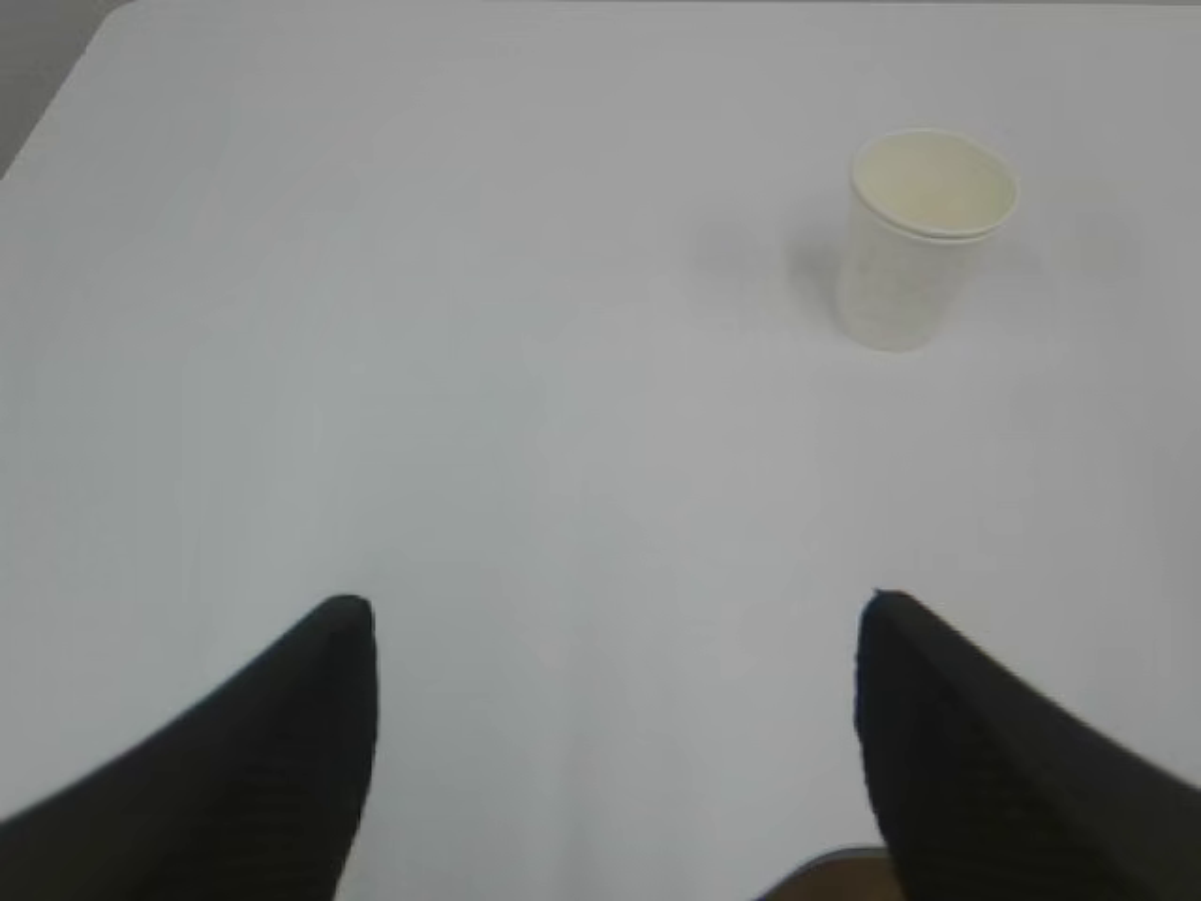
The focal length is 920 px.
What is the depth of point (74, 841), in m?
0.066
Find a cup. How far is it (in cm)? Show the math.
Location: (931, 192)
Edges: (851, 201), (969, 274)
Size in the image = √((969 - 851)² + (274 - 201)²) = 139 px
Real size ≈ 6.2 cm
Distance from the camera = focal length · real size / size in the image = 920 · 6.2 / 139 = 41.0 cm
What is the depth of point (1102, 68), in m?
0.604
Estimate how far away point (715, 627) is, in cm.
37.1
